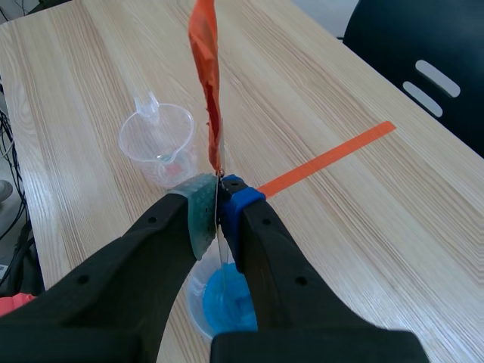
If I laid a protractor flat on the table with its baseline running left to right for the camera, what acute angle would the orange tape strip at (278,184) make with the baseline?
28°
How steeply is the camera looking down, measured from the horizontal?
61°
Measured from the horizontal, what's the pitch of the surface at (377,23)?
73°
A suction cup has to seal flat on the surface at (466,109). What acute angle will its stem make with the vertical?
83°
